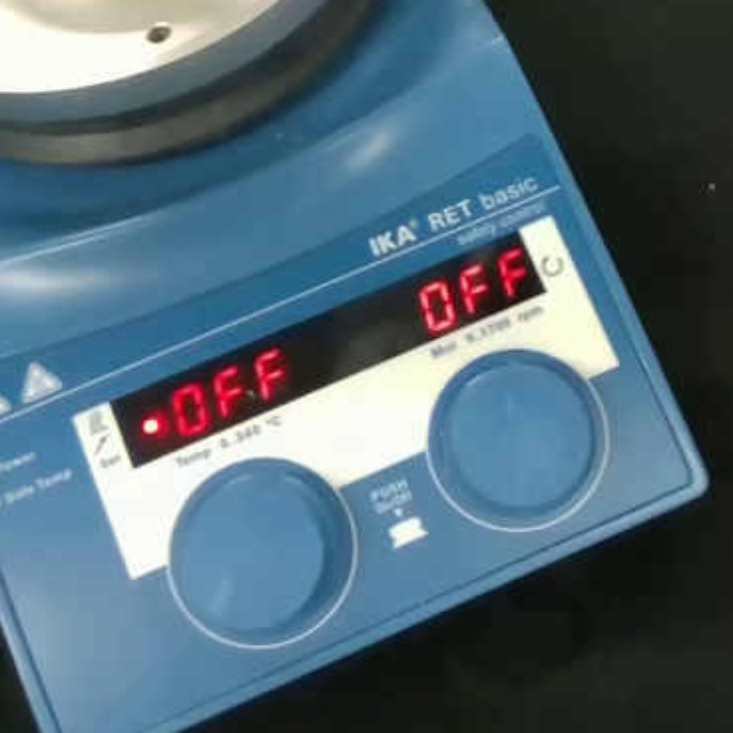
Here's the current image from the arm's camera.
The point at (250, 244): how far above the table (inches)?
2.1 inches.
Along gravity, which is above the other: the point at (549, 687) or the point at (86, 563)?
The point at (86, 563).
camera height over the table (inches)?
11.8 inches.
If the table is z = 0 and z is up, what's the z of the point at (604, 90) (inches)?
0.0 inches.
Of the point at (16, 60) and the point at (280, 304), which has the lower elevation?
The point at (280, 304).
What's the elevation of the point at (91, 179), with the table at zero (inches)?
2.3 inches.
